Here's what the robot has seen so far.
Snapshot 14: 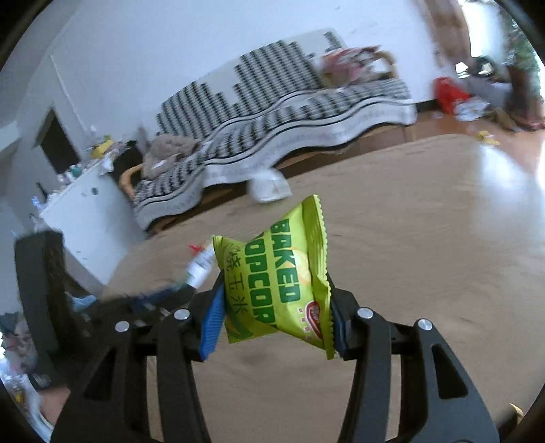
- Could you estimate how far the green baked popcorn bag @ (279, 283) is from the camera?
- approximately 0.095 m
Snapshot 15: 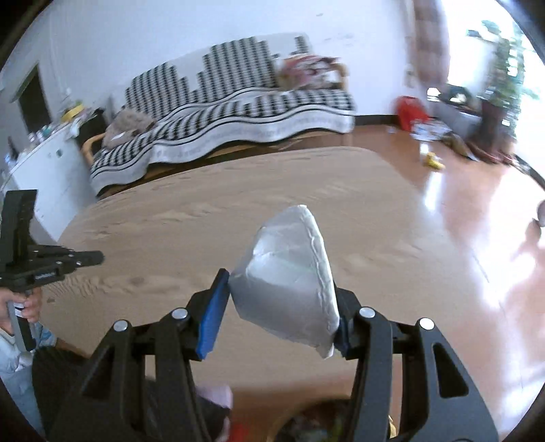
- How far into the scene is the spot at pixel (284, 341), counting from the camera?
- approximately 0.229 m
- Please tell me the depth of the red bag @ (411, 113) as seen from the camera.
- approximately 1.549 m
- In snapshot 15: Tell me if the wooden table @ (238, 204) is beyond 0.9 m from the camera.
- no
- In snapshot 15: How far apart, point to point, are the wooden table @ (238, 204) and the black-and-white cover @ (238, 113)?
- approximately 0.724 m
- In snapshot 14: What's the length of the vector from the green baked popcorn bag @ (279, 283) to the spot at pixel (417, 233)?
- approximately 0.245 m
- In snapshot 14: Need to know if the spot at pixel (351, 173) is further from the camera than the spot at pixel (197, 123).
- no
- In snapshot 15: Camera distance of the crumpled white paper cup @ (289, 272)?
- approximately 0.090 m
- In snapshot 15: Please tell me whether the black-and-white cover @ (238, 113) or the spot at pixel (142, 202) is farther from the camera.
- the black-and-white cover @ (238, 113)
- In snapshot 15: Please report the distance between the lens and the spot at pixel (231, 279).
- approximately 0.104 m
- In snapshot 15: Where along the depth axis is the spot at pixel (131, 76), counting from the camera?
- approximately 1.078 m
